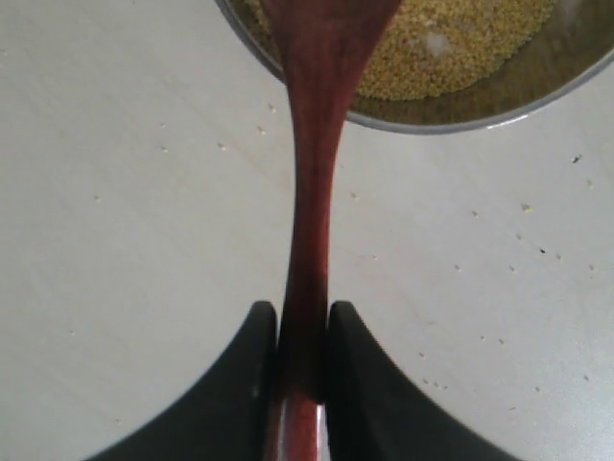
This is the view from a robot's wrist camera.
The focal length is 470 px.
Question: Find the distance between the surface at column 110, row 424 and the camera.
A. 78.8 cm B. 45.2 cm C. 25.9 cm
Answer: C

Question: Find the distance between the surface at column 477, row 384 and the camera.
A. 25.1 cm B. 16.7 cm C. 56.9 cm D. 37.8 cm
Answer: A

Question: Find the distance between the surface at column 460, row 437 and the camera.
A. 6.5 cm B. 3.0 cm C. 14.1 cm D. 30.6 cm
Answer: A

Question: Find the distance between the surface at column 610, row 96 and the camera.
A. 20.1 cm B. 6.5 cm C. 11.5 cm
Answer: A

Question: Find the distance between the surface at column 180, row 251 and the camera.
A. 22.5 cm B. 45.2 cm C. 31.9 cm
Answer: A

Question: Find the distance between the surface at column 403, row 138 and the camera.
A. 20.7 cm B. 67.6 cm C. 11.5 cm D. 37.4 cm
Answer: A

